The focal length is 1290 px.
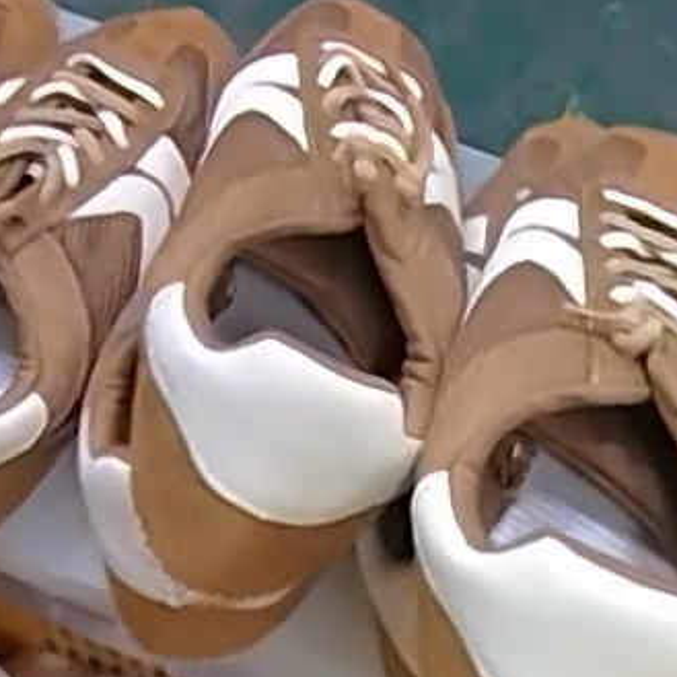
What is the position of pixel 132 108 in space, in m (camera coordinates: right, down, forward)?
(-0.080, -0.090, 0.499)

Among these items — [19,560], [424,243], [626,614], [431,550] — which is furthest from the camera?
[19,560]

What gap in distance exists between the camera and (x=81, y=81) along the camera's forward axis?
49.7 cm

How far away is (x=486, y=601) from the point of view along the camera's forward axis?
310 millimetres

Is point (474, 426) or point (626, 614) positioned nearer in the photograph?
point (626, 614)

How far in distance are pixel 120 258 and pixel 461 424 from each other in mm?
173

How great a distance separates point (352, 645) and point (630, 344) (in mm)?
156

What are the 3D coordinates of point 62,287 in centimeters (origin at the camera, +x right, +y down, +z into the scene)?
(-9.4, -1.8, 43.7)

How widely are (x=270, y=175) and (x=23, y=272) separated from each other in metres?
0.107

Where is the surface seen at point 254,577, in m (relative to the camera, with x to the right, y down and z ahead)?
(-0.023, 0.066, 0.357)

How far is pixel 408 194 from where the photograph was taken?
0.388m

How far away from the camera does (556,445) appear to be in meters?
0.371

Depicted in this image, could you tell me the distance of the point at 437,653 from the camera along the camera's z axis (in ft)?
1.089

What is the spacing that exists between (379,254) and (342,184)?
2.4 cm

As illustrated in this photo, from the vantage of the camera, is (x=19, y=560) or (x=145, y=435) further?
(x=19, y=560)

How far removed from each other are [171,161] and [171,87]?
38 mm

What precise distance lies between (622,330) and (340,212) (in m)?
0.087

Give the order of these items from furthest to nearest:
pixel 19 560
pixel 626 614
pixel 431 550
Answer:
pixel 19 560
pixel 431 550
pixel 626 614

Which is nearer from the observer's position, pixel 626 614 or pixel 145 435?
pixel 626 614

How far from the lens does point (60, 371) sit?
1.404 ft

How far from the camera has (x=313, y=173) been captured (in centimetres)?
38.7

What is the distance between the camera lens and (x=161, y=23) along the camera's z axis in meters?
0.543

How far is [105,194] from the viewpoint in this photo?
1.538 feet
